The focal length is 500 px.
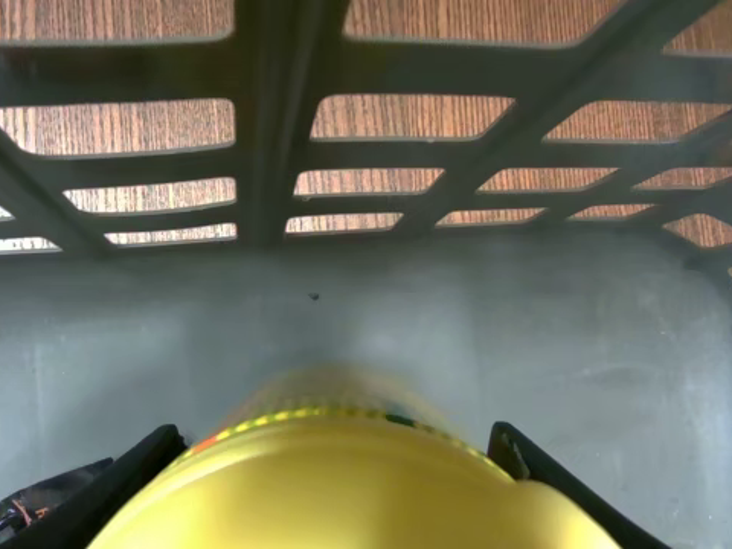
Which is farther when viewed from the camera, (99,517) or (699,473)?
(699,473)

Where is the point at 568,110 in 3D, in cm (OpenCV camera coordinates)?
(2.7, -2.2, 6.8)

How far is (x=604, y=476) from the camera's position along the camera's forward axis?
152mm

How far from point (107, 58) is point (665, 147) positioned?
8.6 cm

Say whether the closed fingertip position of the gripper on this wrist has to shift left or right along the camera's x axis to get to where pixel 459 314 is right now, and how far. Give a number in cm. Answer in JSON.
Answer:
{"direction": "right", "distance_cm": 3.3}

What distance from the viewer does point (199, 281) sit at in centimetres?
12.4

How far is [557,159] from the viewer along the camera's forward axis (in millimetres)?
86

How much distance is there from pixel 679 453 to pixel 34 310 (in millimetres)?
185

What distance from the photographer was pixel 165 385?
122mm

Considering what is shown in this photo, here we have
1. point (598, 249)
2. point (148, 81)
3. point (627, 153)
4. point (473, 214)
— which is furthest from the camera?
point (598, 249)

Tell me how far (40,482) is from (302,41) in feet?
0.373

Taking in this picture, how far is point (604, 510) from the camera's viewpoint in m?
0.064

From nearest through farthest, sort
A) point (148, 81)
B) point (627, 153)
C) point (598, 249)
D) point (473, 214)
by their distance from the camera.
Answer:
1. point (148, 81)
2. point (627, 153)
3. point (473, 214)
4. point (598, 249)

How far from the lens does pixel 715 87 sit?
6.6 centimetres

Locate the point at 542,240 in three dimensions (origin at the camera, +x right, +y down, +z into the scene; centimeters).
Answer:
(5.0, -1.0, 14.4)

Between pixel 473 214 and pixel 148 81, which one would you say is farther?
pixel 473 214

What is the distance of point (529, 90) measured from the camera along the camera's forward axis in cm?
6.1

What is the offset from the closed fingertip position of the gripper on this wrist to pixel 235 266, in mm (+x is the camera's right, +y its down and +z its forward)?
(-27, -36, 31)

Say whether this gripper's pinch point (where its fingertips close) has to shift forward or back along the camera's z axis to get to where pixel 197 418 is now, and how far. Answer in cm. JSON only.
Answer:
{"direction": "forward", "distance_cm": 2.9}

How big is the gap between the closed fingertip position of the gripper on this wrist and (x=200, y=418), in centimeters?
4.6

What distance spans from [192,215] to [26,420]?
0.232 feet

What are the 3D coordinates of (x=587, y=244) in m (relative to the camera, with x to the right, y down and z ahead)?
(0.064, -0.009, 0.147)

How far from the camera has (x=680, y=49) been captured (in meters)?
0.056

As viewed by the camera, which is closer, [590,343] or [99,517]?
[99,517]

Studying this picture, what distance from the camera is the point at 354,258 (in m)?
0.133
